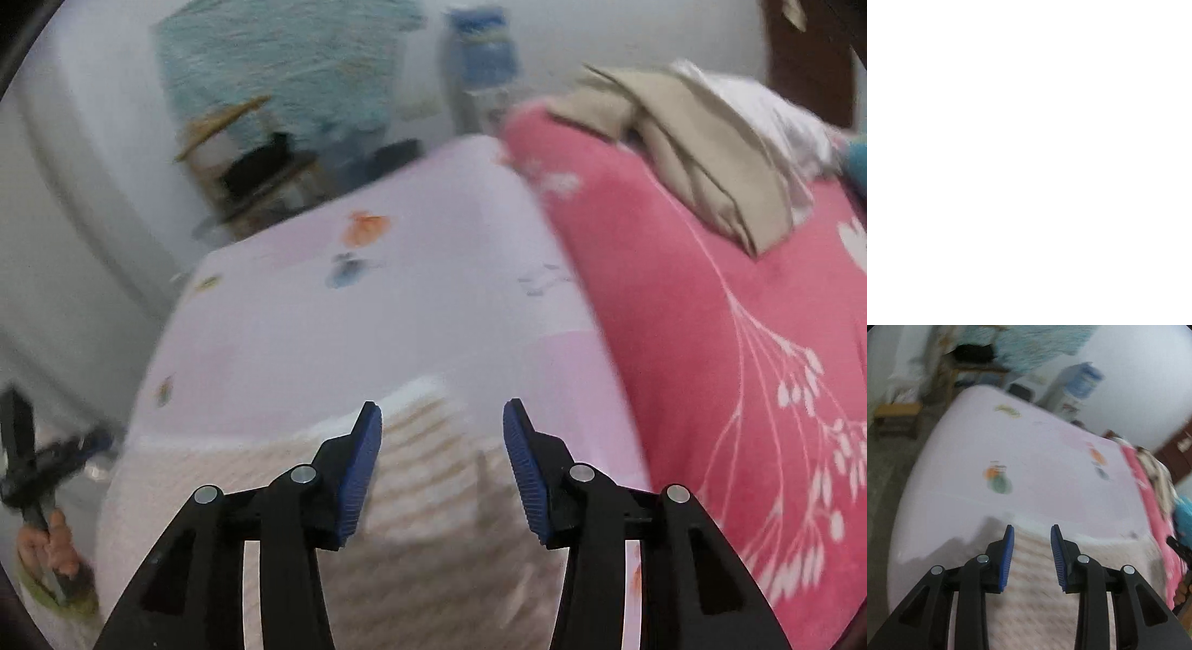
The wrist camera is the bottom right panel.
The striped garment at 1030,587 and the point at 1025,377 sit about 156.7 cm from each other.
The photo places the striped garment at 1030,587 at a depth of 14.1 cm.
Between the point at 977,440 and the point at 1025,377, the one closer to the camera is the point at 977,440.
Depth-wise, the point at 1097,510 exceeds the point at 938,506 by 13.9 cm.
The camera is separated from the point at 1007,556 by 8.4 cm.
The distance from the camera to the point at 1063,512 is 24.3 cm.
Relative to the camera, the point at 1139,409 sits at a depth of 133.5 cm.
